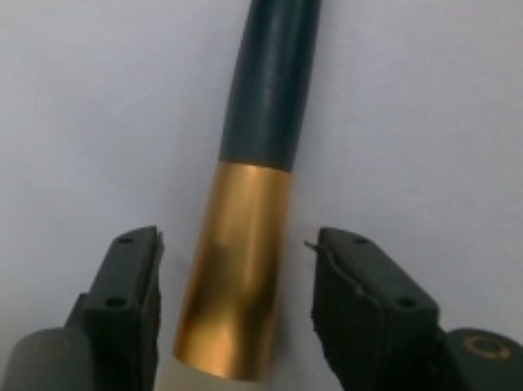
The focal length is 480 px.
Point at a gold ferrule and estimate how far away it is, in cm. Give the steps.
Position in the image: (226, 314)
Opposite edges: (193, 264), (277, 278)
Span in the image = sqrt((277 - 193)**2 + (278 - 264)**2) = 85 px
True span ~ 1.9 cm
Distance from the camera = focal length * true span / span in the image = 480 * 1.9 / 85 = 10.7 cm
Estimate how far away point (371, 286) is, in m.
0.073
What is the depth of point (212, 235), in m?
0.108
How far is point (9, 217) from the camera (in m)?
0.135
